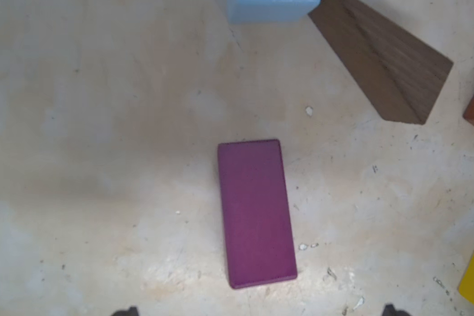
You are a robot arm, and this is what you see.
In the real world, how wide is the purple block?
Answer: Approximately 0.030 meters
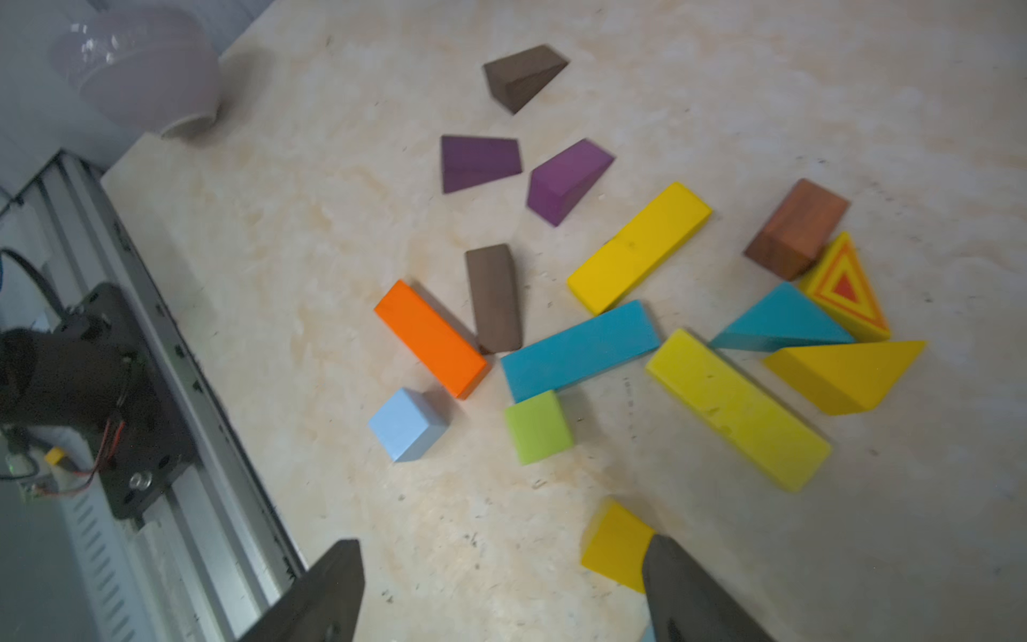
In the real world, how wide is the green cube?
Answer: Approximately 0.030 meters
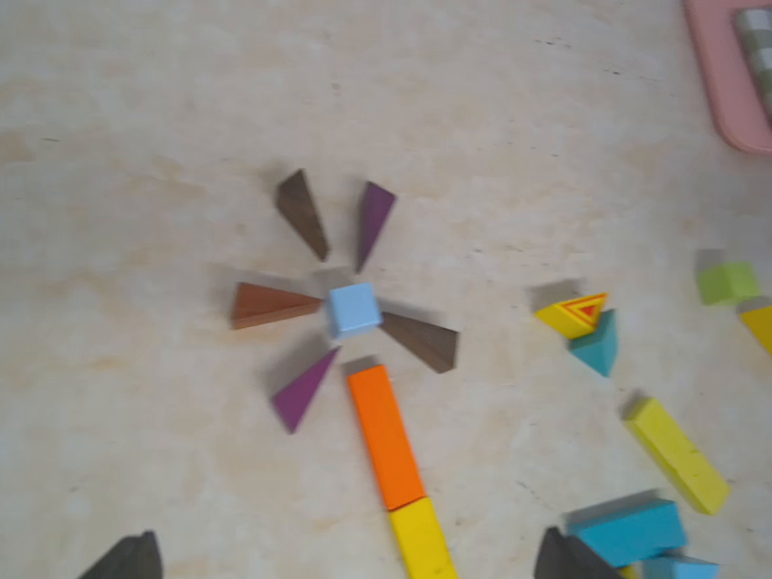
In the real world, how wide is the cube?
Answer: Approximately 0.036 meters
